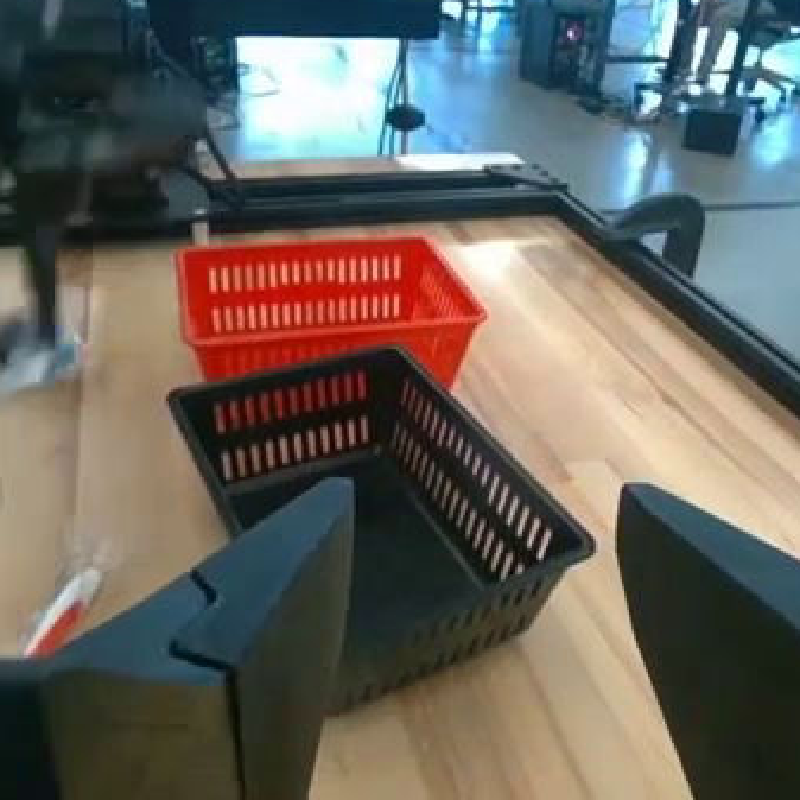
the black bin at (468, 540) distance along gripper axis	18.8 cm
